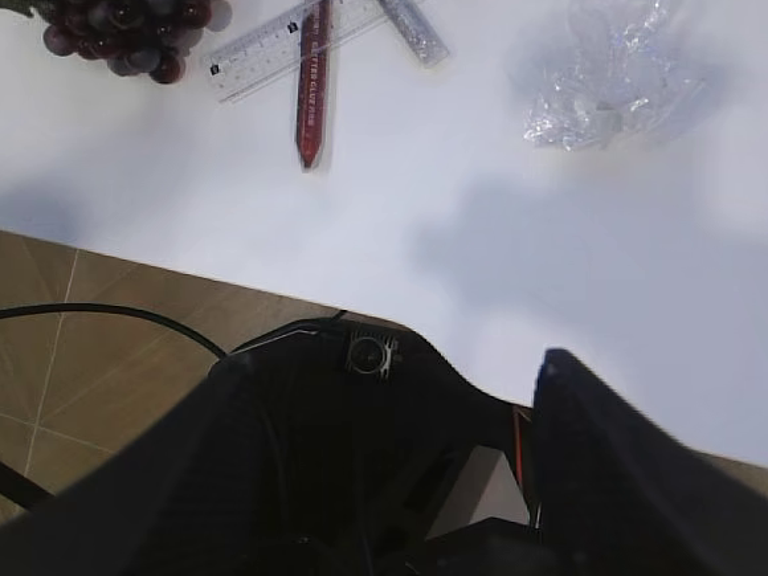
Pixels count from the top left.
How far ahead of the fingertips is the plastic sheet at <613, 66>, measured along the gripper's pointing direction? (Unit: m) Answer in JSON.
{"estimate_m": 0.191}

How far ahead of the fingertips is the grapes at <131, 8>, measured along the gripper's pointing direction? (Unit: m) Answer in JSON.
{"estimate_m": 0.260}

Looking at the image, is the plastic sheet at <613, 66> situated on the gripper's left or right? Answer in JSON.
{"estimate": "right"}

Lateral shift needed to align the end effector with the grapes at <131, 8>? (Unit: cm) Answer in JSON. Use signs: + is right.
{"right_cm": -12.9}

